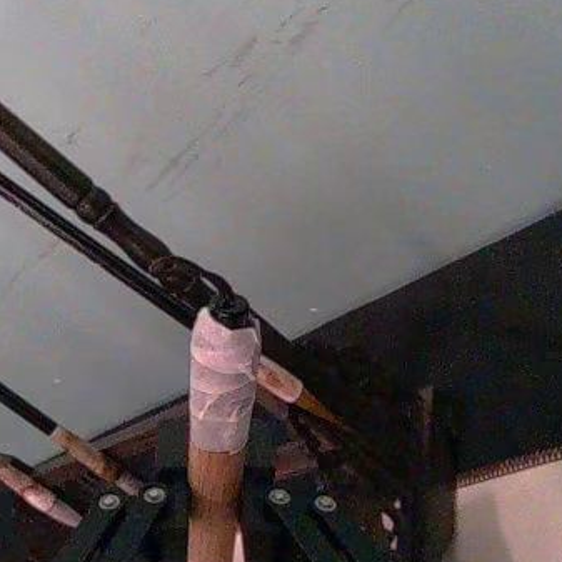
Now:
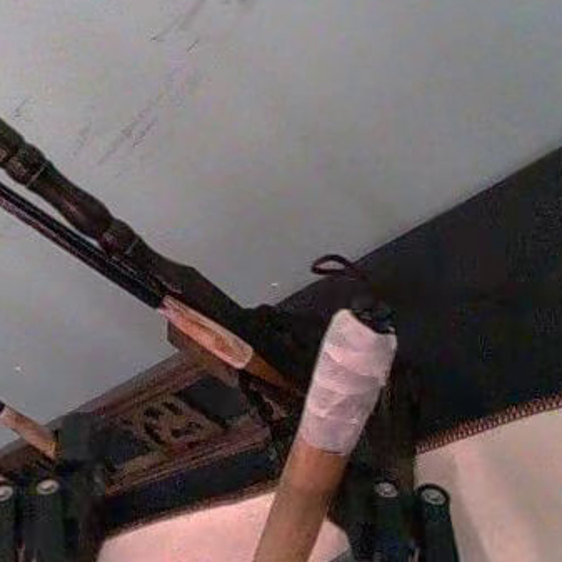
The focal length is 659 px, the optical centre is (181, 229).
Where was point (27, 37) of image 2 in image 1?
[83, 70]
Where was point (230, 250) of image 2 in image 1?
[271, 276]
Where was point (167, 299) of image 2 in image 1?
hidden
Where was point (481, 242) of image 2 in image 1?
[522, 280]
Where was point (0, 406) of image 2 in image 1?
[52, 424]
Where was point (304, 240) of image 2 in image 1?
[343, 269]
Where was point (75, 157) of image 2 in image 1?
[124, 183]
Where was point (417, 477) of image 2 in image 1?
[457, 511]
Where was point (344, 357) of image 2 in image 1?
moved
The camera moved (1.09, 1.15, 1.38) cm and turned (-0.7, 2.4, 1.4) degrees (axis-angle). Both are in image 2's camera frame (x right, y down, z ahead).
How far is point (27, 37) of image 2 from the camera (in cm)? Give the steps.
In image 1: (83, 70)
Lens distortion: small
Corrected for the turn = (83, 70) rotated by (0.7, -2.4, -1.4) degrees = (50, 63)
Shift in y = 63 - 37 = 26 px
Pixels from centre = 63 - 229 = -166 px
Depth = (focal length × move down - pixels from centre × move ahead) / shift = (659 × 1.15 - (-166) × 1.38) / 26 = (757.85 - (-229.08)) / 26 = 986.93 / 26 = 38.0 cm
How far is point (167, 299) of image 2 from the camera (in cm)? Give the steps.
In image 1: hidden, so can't triangulate
Estimated depth ≈ 22.9 cm
